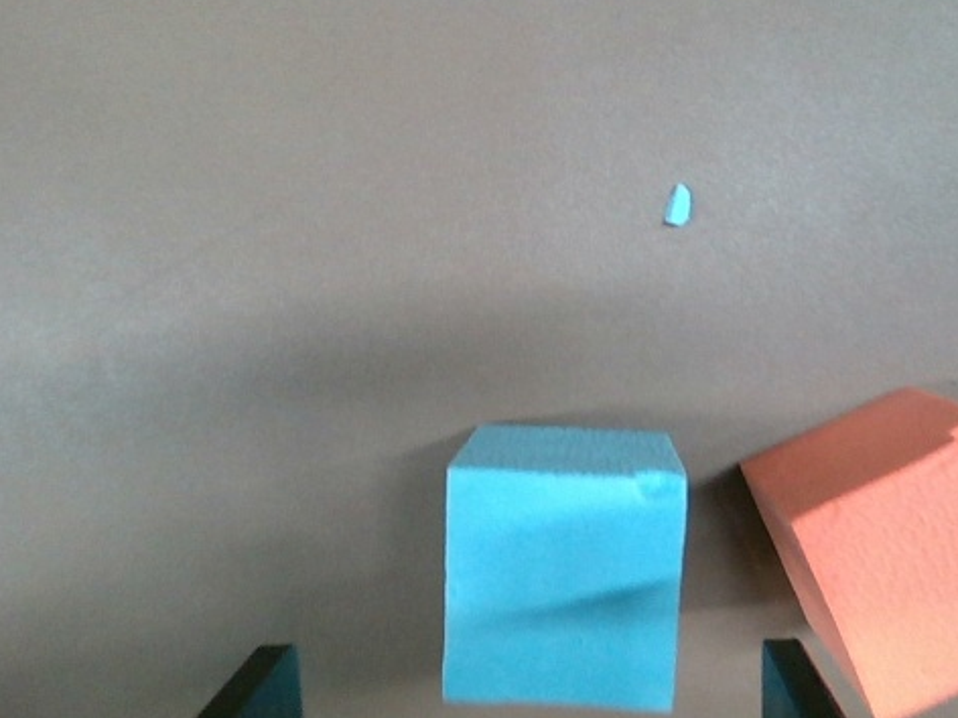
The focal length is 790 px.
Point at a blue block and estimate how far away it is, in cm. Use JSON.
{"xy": [563, 568], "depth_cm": 19.9}
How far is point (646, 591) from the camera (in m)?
0.200
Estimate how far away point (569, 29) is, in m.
0.230
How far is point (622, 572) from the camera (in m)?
0.199
